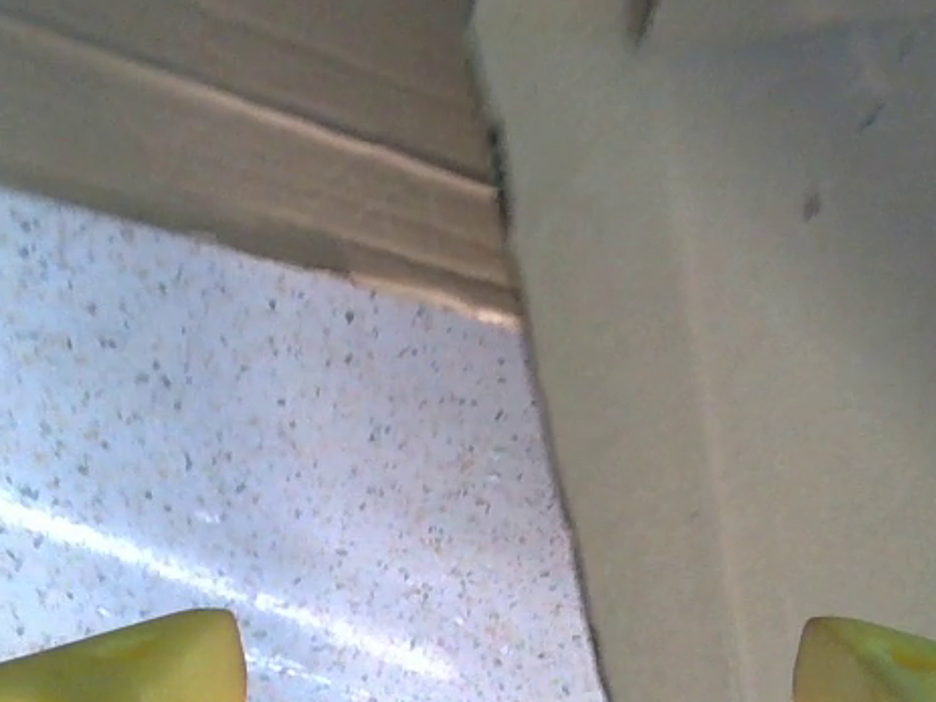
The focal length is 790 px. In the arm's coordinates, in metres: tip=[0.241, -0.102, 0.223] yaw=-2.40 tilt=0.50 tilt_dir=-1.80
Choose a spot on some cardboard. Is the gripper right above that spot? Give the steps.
Cardboard: pixel (227, 63)
Where the gripper would land: (280, 355)
Gap right in the picture: about -0.012 m
Gap up in the picture: about 0.099 m
Picture right, in the arm's axes = (cos(yaw), sin(yaw)) = (cos(-2.40), sin(-2.40)) = (-0.737, -0.675)
Picture up, in the arm's axes = (-sin(yaw), cos(yaw)) = (0.675, -0.737)
Move = gap right * picture right + gap up * picture up = -0.012 * (-0.737, -0.675) + 0.099 * (0.675, -0.737) = (0.076, -0.065) m
New position = tip + move = (0.241, -0.102) + (0.076, -0.065) = (0.317, -0.167) m
Distance to move = sqrt(0.076^2 + (-0.065)^2) = 0.100 m
Lined up (within 0.02 m)? 0.100 >= 0.02, so no
